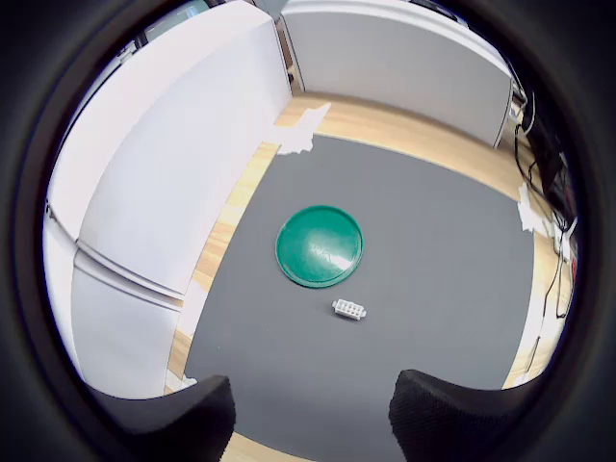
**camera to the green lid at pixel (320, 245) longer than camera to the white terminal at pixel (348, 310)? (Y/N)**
Y.

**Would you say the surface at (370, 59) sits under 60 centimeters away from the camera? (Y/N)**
Y.

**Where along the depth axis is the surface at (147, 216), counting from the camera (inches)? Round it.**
8 inches.

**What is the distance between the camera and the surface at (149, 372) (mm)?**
209 millimeters.

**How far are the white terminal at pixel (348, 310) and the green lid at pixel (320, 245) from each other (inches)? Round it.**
3 inches.

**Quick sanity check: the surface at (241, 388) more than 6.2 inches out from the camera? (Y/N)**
Y.

